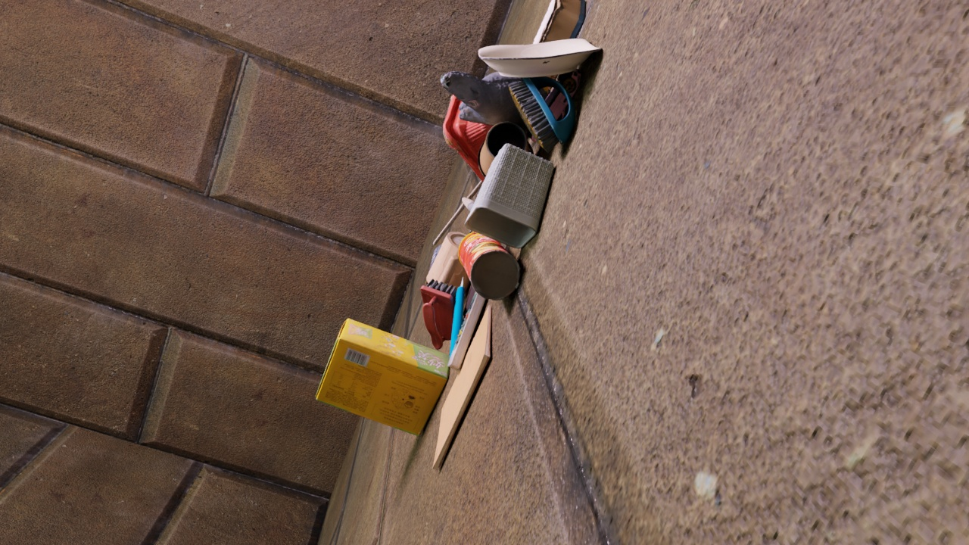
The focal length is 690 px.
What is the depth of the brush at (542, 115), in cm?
96.6
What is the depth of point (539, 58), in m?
0.970
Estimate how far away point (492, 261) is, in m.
0.988
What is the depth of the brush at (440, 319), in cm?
128.0
